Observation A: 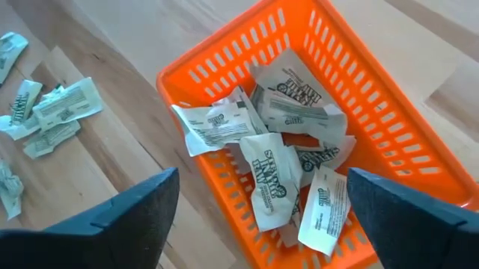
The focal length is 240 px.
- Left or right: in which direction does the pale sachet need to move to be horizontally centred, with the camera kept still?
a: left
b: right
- a
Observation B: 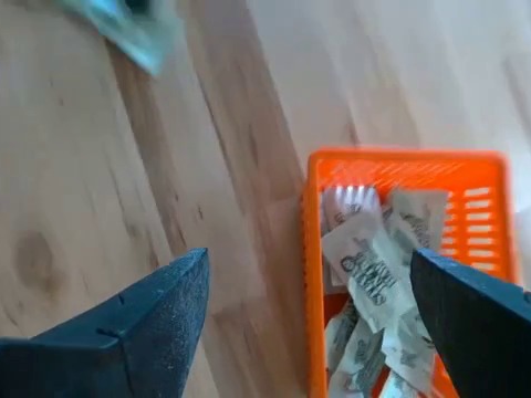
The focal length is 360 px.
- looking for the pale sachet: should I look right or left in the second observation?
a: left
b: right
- b
